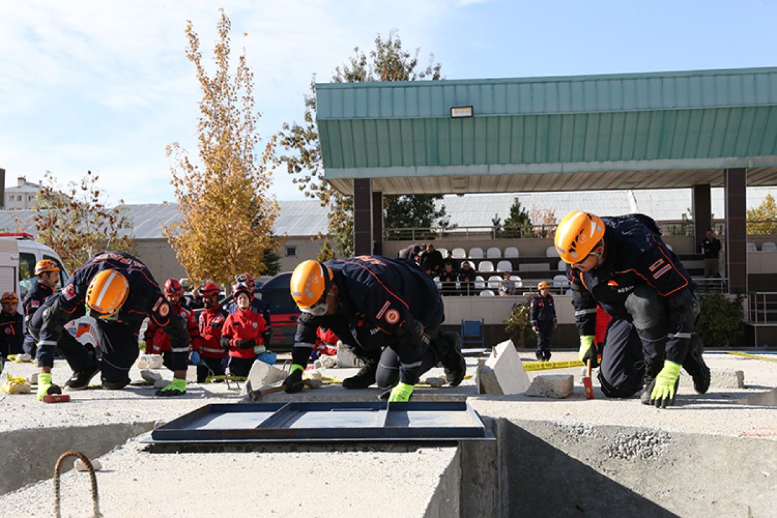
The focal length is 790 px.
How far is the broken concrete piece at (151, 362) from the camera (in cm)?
1113.3
